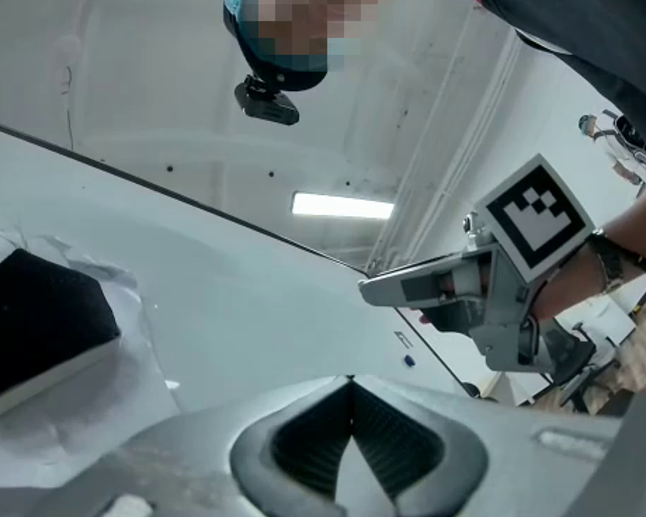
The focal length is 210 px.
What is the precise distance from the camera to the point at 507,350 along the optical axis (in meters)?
0.123

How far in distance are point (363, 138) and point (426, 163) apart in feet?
3.169

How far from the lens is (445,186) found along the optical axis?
8.355ft

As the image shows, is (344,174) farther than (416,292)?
Yes

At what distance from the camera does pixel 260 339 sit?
0.231 metres

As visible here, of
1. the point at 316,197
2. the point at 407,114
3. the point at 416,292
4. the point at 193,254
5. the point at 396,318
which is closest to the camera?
the point at 416,292

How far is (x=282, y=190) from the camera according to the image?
2.556 metres

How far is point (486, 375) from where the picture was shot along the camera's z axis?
2196 mm

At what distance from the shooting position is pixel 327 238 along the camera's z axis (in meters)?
3.201

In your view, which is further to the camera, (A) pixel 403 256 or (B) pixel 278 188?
(A) pixel 403 256

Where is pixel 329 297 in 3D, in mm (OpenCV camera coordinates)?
(13, 81, 439)

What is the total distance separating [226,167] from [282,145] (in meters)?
0.659

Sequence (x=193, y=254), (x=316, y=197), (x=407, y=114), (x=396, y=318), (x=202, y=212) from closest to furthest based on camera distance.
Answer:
1. (x=193, y=254)
2. (x=202, y=212)
3. (x=396, y=318)
4. (x=316, y=197)
5. (x=407, y=114)

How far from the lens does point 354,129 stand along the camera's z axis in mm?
2464

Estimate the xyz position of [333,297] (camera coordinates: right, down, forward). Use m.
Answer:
(0.022, 0.083, 0.450)

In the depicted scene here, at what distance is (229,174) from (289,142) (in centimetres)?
75.8

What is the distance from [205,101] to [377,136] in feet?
6.942

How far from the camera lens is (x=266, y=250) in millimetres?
430

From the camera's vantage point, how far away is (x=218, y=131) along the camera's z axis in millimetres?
1870

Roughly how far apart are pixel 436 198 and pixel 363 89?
173.4 centimetres

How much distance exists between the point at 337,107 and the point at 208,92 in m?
1.401

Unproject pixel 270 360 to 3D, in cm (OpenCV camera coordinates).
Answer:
(-5.8, 10.9, 21.4)

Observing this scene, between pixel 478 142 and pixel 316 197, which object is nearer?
pixel 316 197
